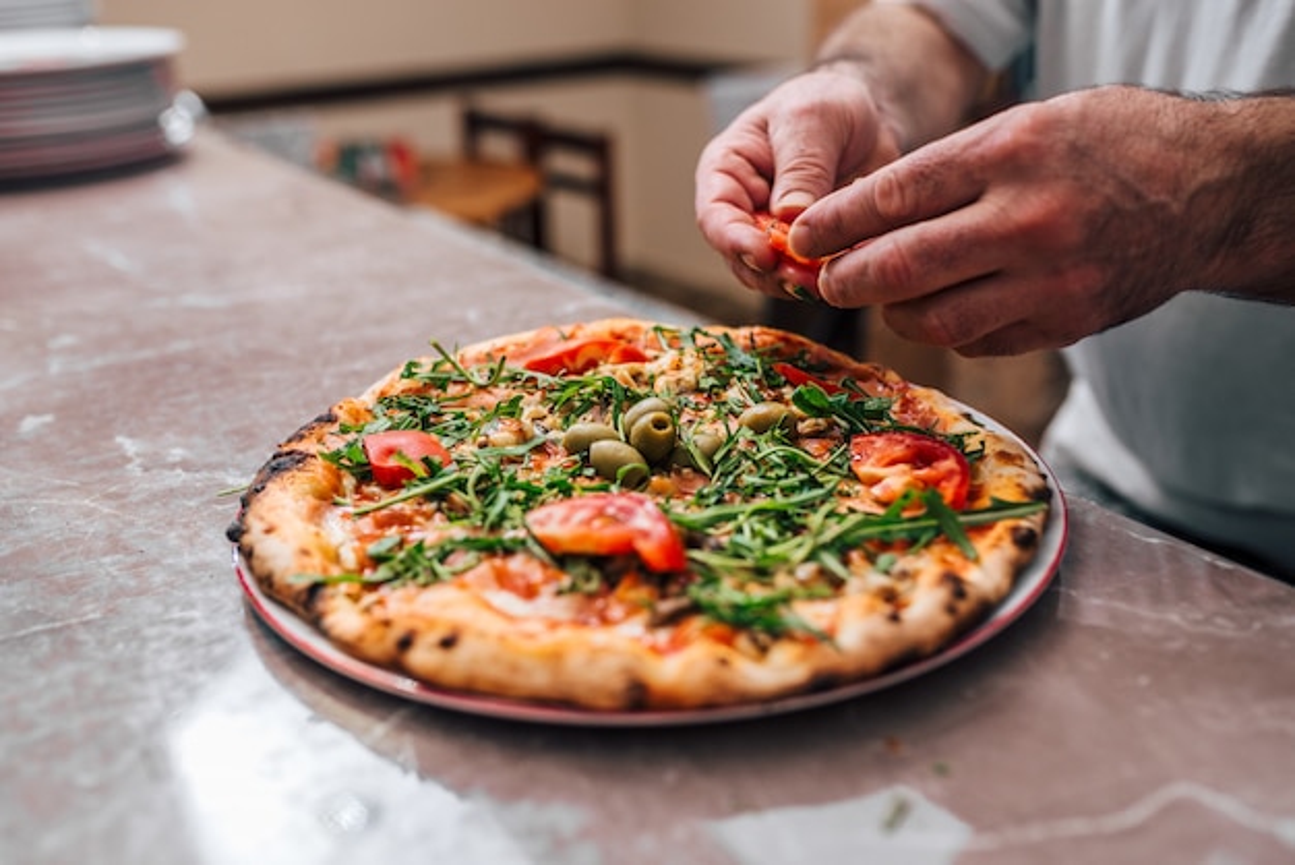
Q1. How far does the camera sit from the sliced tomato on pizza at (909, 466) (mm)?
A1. 731 millimeters.

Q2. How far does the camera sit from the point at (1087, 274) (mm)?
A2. 681 millimeters.

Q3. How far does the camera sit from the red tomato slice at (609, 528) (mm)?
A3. 669 millimeters.

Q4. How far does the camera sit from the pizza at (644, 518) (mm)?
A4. 670 millimeters.

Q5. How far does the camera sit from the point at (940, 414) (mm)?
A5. 788 millimeters.

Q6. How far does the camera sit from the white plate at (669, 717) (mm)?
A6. 604 millimeters.

